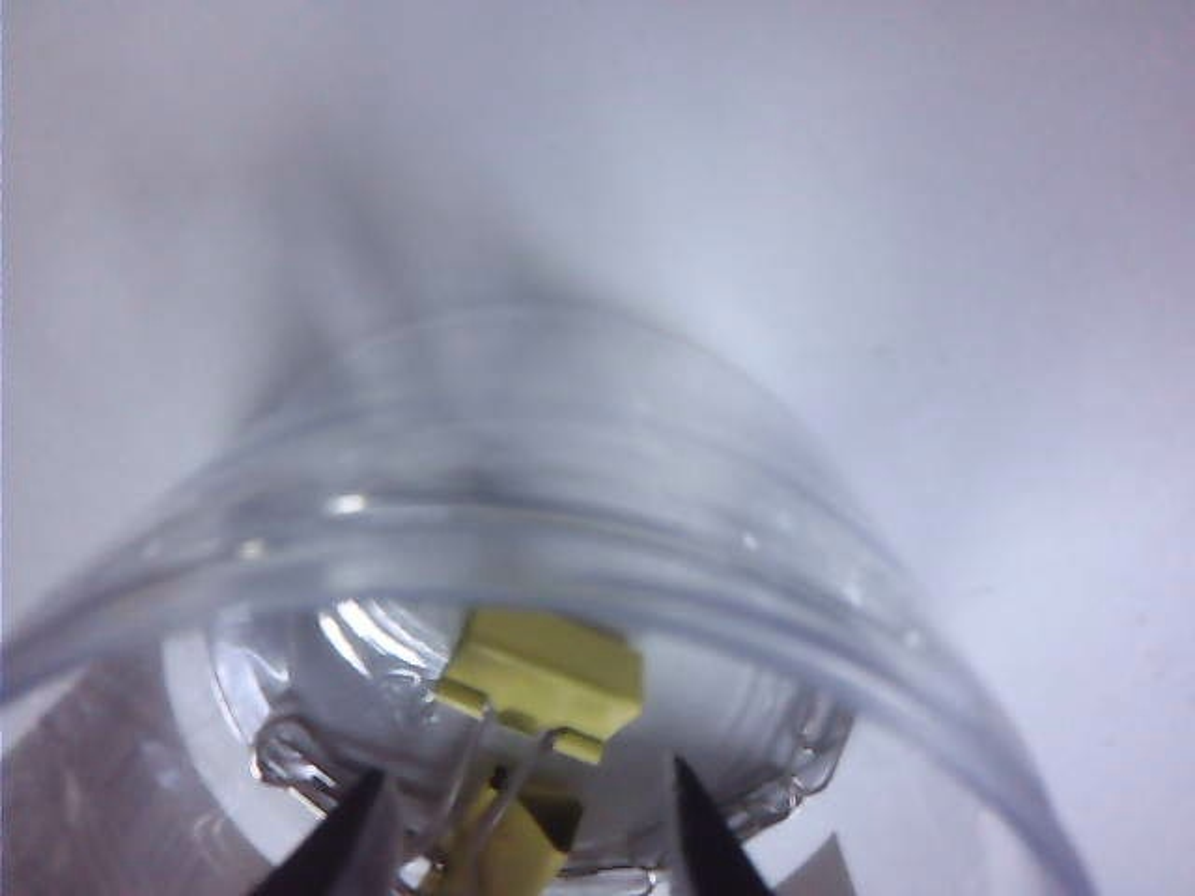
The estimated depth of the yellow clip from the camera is 4 inches.
